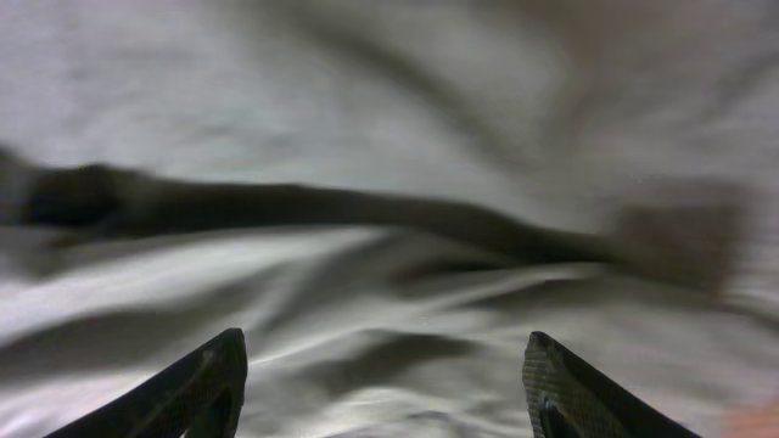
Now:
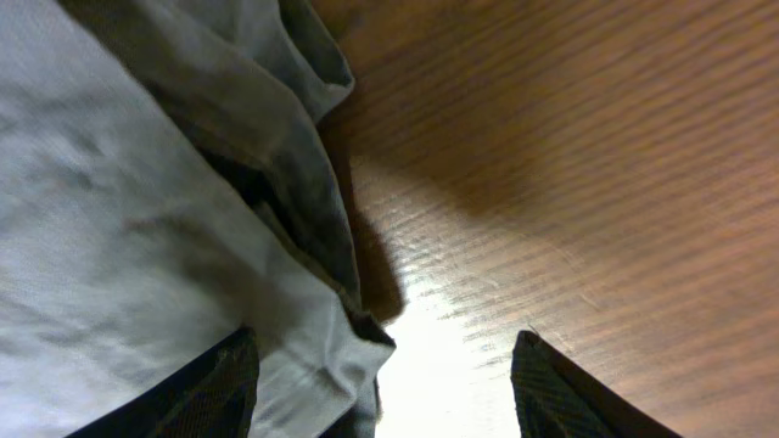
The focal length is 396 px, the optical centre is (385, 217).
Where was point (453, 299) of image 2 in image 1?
hidden
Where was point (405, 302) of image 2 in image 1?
hidden
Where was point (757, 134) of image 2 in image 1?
out of view
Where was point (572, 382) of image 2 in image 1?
on the gripper
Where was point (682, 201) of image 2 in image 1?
out of view
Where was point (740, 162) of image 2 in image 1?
out of view
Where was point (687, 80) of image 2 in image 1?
out of view
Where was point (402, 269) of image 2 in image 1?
hidden
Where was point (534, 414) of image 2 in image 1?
on the gripper
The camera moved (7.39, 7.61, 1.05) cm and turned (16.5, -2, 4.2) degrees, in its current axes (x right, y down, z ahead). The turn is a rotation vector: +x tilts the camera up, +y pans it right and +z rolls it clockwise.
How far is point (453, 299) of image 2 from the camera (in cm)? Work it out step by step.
Match in image 1: hidden, so can't triangulate
Depth ≈ 13.8 cm
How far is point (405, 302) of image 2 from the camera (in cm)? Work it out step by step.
Match in image 1: hidden, so can't triangulate
Depth ≈ 14.1 cm
